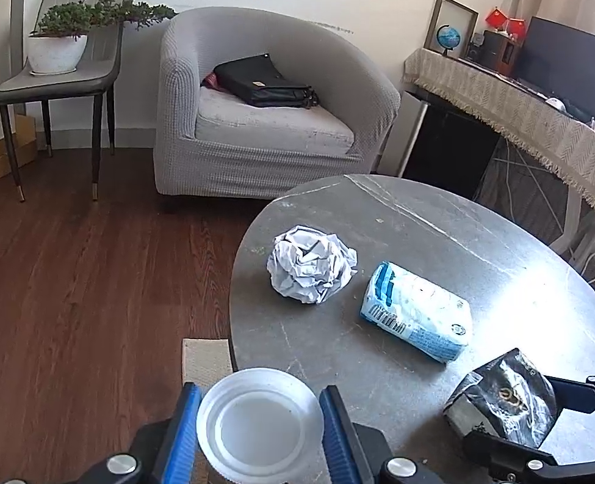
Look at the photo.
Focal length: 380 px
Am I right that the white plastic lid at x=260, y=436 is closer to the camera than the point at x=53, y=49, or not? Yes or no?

Yes.

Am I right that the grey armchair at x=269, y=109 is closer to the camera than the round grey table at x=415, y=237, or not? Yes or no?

No.

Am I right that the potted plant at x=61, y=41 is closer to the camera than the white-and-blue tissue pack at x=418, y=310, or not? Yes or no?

No.

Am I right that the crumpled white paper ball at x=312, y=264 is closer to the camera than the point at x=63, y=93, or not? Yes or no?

Yes.

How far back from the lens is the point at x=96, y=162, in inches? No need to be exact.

44

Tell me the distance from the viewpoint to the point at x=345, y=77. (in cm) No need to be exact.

118

